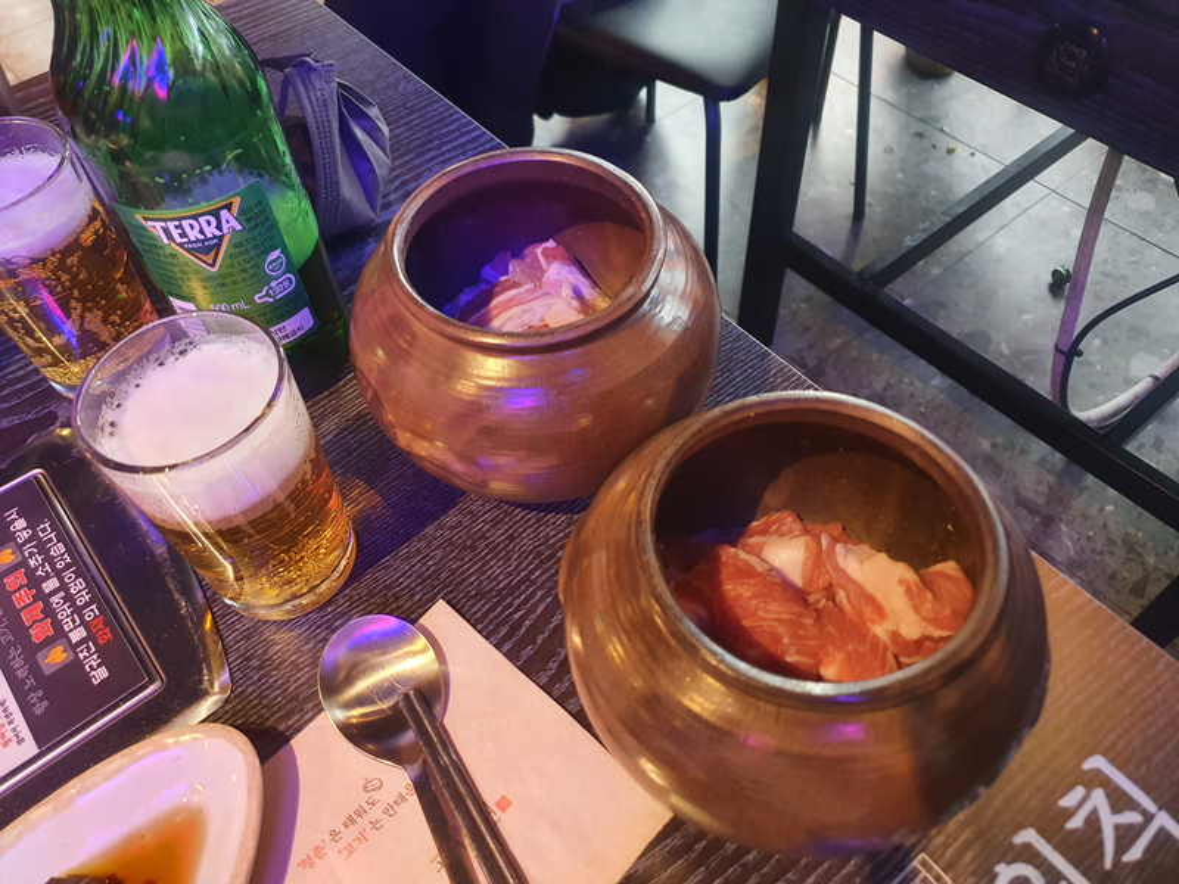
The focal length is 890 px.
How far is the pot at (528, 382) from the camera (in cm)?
38.8
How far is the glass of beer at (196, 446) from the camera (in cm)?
33.3
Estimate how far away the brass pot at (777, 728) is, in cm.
30.6
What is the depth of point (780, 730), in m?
0.256
